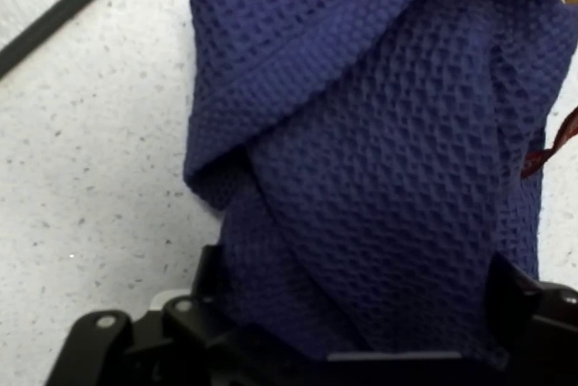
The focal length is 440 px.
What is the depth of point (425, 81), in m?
0.125
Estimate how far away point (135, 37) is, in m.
0.161
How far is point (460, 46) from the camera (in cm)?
12.3
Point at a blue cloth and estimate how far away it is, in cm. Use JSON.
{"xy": [374, 100], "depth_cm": 13.0}
